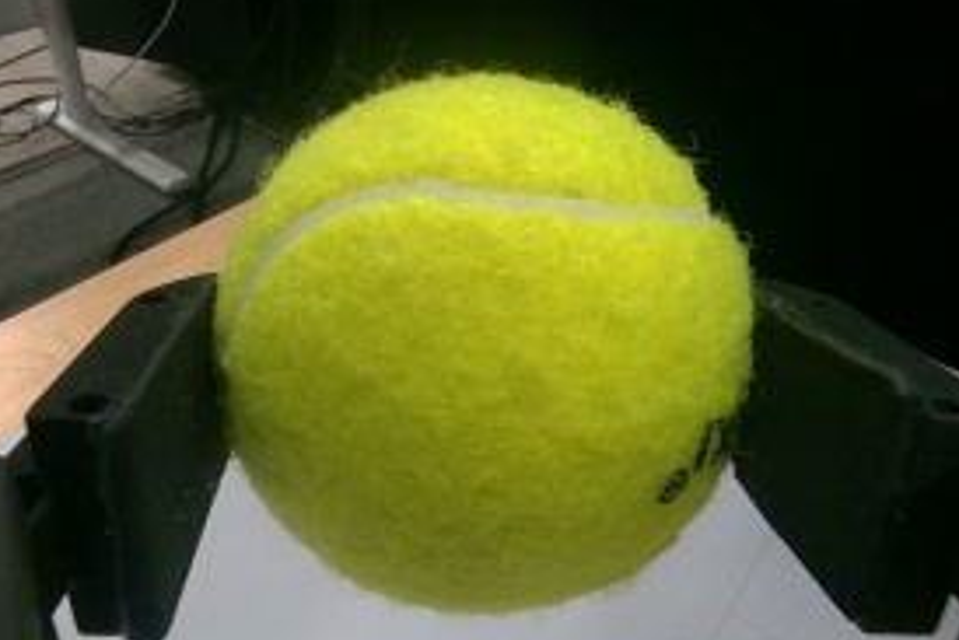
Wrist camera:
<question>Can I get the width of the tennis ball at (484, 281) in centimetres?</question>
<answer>6.7</answer>
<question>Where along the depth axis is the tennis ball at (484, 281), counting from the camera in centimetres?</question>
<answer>8.1</answer>
